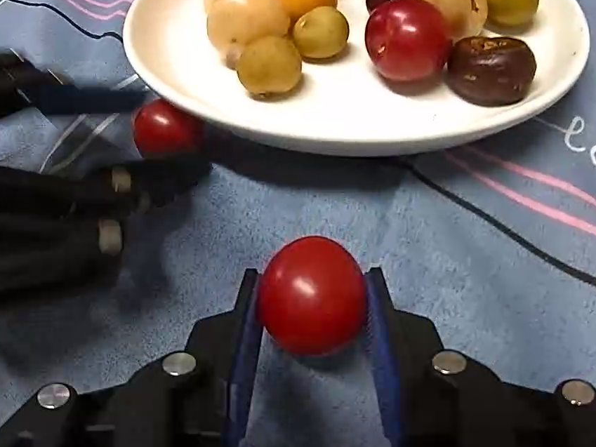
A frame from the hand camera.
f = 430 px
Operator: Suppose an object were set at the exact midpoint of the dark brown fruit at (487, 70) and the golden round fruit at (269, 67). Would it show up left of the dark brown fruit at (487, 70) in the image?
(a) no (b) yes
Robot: (b) yes
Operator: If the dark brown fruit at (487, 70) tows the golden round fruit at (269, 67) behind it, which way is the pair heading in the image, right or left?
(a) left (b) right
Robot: (b) right
